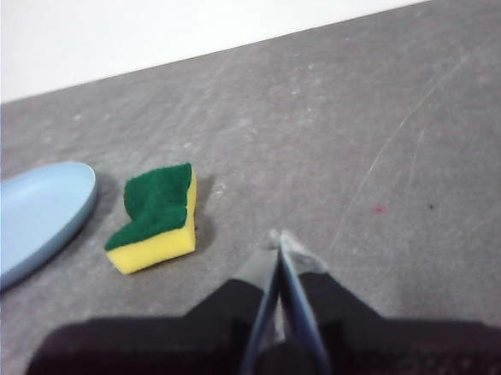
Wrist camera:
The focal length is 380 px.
Q: Is the sponge seen at (160, 196) right of the gripper or left of it?
(a) right
(b) left
A: (b)
